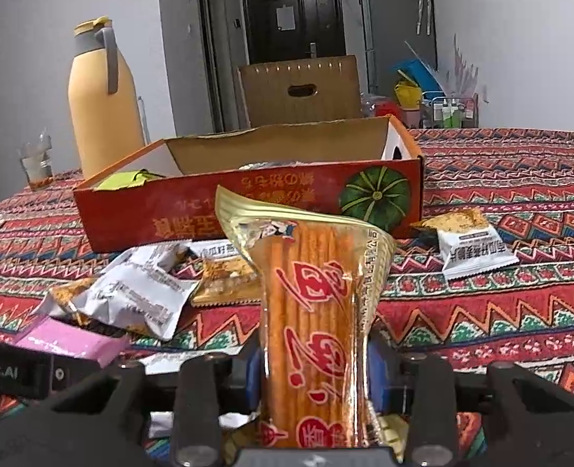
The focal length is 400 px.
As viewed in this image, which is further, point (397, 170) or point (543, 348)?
point (397, 170)

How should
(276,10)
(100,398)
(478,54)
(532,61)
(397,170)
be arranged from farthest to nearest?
(276,10)
(478,54)
(532,61)
(397,170)
(100,398)

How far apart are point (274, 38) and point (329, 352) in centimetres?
506.4

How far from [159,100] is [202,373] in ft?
9.962

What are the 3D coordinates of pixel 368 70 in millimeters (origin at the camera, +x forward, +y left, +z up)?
(2965, -636, 1303)

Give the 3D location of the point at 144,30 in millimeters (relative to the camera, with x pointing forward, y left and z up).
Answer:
(2566, 1076, 1500)

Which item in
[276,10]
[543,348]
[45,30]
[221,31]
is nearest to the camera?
[543,348]

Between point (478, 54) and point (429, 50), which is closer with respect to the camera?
point (478, 54)

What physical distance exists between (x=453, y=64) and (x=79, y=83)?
2.357 metres

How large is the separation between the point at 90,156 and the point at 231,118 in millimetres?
3682

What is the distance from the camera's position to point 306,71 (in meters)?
1.258

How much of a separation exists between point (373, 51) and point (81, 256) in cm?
298.1

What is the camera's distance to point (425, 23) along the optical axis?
8.798 feet

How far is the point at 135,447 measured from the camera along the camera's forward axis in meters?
0.055

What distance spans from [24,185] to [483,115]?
3797mm

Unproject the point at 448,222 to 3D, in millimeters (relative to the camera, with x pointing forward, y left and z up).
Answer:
(285, -121, 9)

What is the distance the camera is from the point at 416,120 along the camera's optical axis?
217.1cm

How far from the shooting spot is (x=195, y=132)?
325.3 centimetres

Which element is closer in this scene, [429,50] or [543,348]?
[543,348]

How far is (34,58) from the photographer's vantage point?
106.23 inches

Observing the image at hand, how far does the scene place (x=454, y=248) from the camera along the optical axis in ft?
0.861

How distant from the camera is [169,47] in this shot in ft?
8.910

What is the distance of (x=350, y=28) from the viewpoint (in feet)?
14.304
